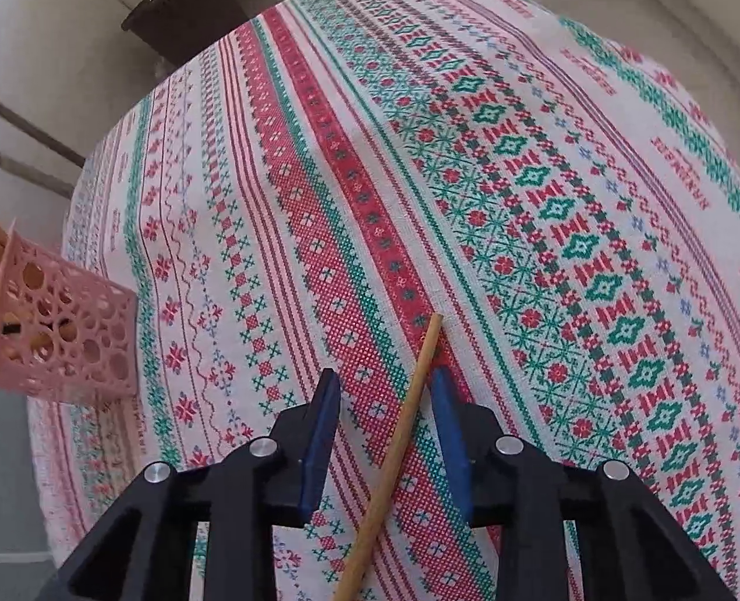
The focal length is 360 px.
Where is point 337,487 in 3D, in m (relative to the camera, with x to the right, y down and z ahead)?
(-0.013, 0.073, 0.127)

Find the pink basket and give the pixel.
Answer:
[66,338]

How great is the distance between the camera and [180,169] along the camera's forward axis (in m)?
0.201

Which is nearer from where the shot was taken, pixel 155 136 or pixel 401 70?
pixel 401 70

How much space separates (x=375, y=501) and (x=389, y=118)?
0.531 feet

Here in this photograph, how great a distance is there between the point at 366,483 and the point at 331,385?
0.149 ft

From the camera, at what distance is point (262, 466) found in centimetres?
7.3

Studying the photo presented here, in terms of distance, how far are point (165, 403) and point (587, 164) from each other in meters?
0.238

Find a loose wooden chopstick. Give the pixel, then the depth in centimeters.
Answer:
[392, 466], 11.9 centimeters

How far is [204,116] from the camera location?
0.212 meters

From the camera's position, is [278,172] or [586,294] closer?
[586,294]

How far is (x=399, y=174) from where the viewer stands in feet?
0.483

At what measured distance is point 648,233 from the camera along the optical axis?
108 millimetres

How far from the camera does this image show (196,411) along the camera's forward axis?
0.159 m

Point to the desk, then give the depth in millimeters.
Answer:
(567, 198), 123 millimeters

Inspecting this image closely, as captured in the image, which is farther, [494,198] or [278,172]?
[278,172]

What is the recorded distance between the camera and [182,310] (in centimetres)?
17.9

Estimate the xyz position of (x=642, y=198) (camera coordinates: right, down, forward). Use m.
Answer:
(0.111, -0.041, 0.111)

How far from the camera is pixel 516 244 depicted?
0.127m

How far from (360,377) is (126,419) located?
6.43 inches
